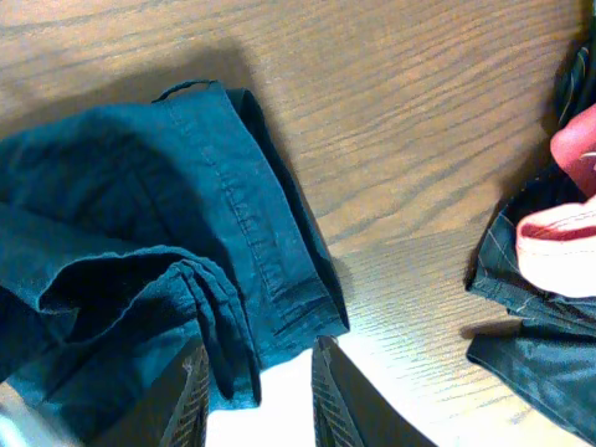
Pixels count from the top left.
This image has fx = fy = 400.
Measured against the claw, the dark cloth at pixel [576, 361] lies right.
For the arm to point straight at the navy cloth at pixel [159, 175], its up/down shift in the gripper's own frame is 2 centimetres down.
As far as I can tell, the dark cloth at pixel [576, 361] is 31 centimetres from the camera.
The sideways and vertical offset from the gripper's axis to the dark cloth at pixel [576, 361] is 25 centimetres right and 16 centimetres down.
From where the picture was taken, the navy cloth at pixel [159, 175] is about 29 centimetres away.
